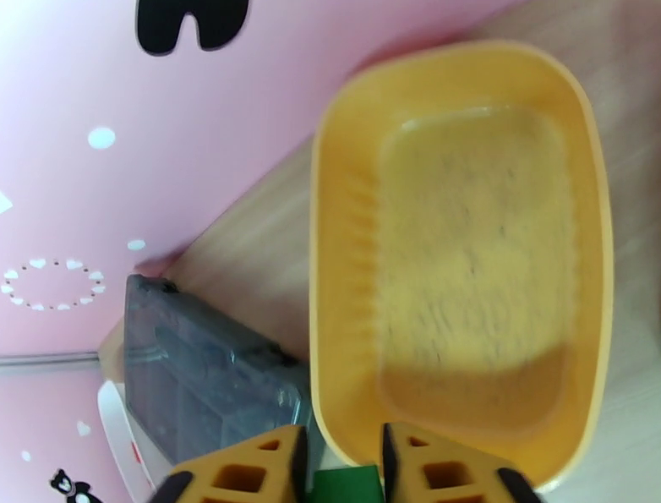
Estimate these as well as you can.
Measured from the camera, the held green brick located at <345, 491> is 7.2 centimetres away.
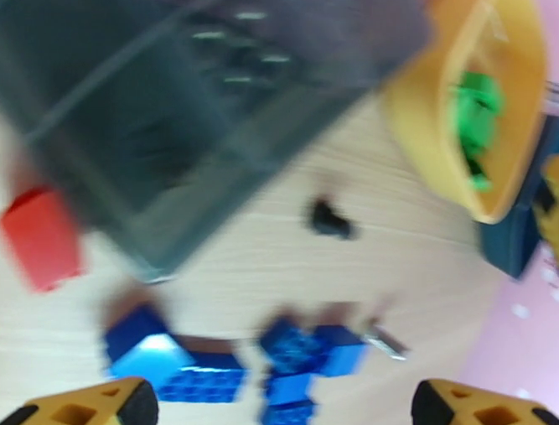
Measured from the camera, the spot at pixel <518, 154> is 27.3 centimetres away.
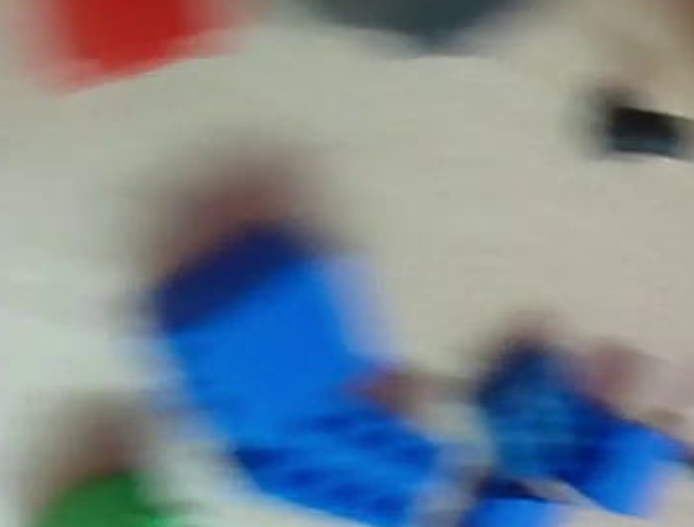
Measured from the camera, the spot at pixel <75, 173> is 17.1 centimetres away.
